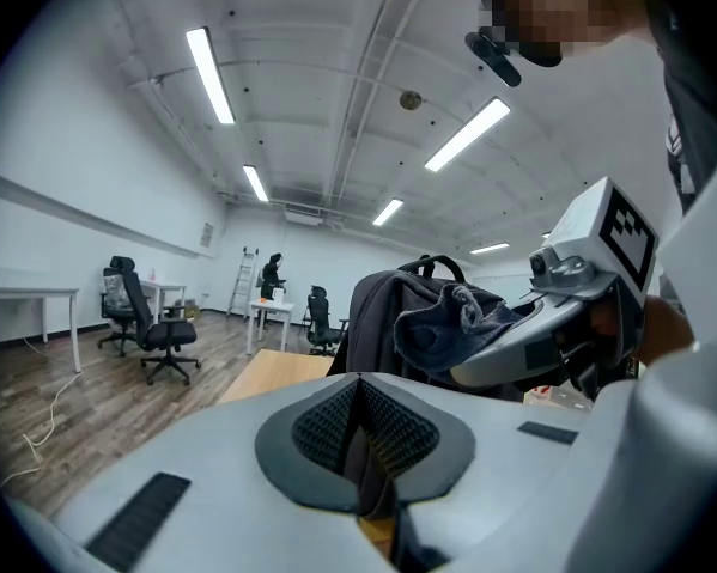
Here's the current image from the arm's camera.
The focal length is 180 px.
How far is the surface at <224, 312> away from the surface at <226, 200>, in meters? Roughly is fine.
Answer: 2.99 meters
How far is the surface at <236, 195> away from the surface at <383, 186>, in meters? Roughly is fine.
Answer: 3.58 meters
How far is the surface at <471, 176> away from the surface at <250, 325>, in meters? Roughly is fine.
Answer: 4.56 meters
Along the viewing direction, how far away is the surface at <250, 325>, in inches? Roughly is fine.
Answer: 90 inches
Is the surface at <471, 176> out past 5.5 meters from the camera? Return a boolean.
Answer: false
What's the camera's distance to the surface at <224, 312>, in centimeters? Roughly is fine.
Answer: 400 centimeters
